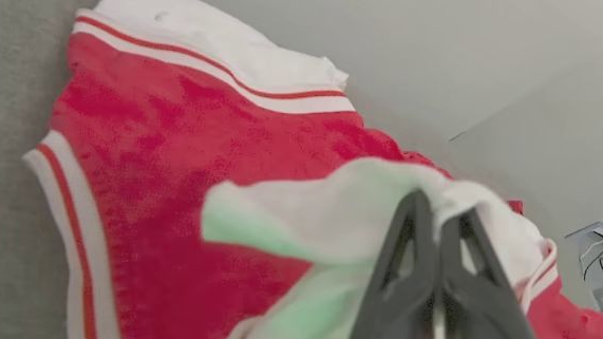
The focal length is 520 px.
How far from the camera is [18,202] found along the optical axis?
19.4 cm

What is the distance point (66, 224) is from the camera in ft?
0.65

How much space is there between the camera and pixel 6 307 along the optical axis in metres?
0.18

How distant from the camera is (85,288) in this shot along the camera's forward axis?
19.2 centimetres
